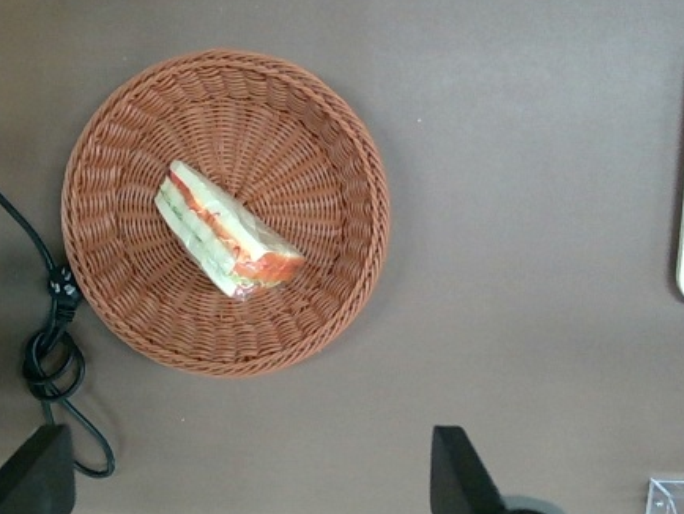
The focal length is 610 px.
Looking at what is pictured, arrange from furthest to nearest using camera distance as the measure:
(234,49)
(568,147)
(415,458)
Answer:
(415,458) > (568,147) > (234,49)

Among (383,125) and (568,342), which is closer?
(383,125)

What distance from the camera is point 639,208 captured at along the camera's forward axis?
0.62 m

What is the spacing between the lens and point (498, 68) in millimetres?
585

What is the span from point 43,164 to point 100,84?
0.315 ft

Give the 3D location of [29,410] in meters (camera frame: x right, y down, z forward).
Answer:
(-0.323, 0.159, 0.613)

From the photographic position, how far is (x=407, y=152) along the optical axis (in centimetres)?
59.3

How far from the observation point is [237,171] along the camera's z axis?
0.57 m

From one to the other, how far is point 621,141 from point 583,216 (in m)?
0.08

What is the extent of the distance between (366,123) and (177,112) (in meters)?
0.18

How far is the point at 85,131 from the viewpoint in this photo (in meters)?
0.52

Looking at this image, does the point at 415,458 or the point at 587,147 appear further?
the point at 415,458

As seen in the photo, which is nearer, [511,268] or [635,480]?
[511,268]

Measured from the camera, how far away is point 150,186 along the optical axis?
0.57 metres

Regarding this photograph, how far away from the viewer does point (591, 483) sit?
0.67 metres

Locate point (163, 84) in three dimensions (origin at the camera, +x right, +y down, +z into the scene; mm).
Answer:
(-156, -151, 519)

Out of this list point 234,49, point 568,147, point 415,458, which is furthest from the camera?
point 415,458

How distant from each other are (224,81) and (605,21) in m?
0.36

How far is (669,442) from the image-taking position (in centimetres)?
66.7

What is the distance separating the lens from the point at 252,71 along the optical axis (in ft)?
1.70

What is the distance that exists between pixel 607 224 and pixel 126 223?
470mm

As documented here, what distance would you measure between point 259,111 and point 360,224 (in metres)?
0.14

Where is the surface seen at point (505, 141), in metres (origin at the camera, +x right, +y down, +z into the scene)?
(0.156, -0.112, 0.598)
